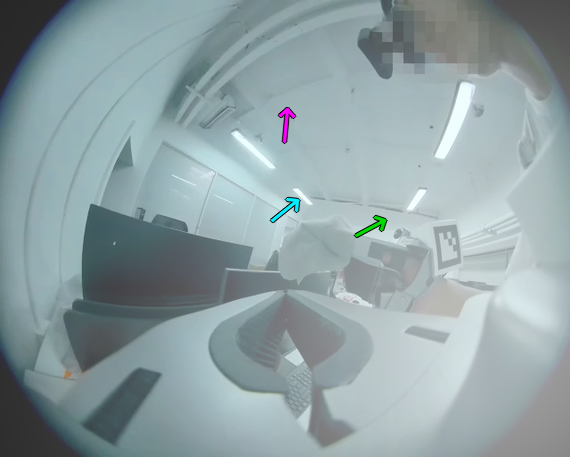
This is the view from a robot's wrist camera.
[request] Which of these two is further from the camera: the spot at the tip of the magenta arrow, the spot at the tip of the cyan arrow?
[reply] the spot at the tip of the cyan arrow
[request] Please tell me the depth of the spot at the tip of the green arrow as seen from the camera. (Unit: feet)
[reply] 13.5 feet
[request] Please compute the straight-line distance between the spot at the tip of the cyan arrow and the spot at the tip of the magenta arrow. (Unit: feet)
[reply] 11.3 feet
